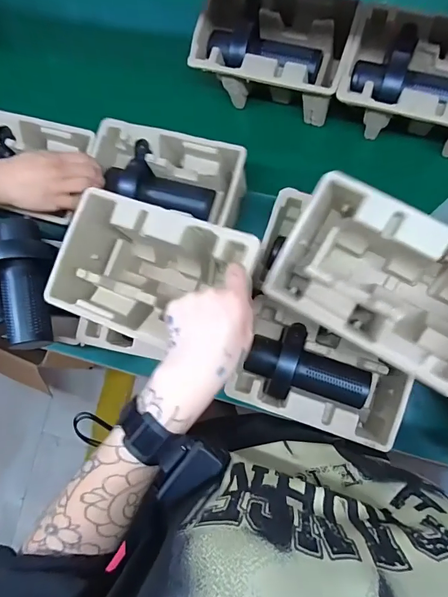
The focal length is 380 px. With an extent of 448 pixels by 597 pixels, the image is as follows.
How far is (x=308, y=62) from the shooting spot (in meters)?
0.575

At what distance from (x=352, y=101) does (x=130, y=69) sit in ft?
1.662

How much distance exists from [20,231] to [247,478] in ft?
1.486

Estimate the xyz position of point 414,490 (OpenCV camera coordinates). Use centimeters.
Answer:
(14.9, 15.0, 28.8)

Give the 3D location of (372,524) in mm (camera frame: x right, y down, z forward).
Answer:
(102, 154, 251)

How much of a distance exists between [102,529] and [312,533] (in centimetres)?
17.7

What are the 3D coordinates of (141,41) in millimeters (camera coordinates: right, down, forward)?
(-169, -527, 826)

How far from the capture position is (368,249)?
1.563ft

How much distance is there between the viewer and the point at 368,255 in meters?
0.491

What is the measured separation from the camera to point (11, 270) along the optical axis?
51.8 centimetres

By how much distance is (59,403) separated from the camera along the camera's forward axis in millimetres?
1516

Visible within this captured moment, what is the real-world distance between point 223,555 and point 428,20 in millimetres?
664

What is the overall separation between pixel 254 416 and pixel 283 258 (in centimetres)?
22.3

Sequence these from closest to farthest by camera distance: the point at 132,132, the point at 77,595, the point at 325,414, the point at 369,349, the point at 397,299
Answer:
the point at 77,595 → the point at 369,349 → the point at 397,299 → the point at 325,414 → the point at 132,132

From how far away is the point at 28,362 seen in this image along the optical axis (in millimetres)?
1066

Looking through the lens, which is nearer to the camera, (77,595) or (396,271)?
(77,595)

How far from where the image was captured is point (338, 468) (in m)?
0.346

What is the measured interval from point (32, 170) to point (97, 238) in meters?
0.143

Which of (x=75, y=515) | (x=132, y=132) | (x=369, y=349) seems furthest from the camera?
(x=132, y=132)

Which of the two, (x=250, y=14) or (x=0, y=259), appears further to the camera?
(x=250, y=14)

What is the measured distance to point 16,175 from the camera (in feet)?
1.728

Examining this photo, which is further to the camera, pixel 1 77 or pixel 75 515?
pixel 1 77

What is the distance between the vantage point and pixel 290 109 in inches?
25.92
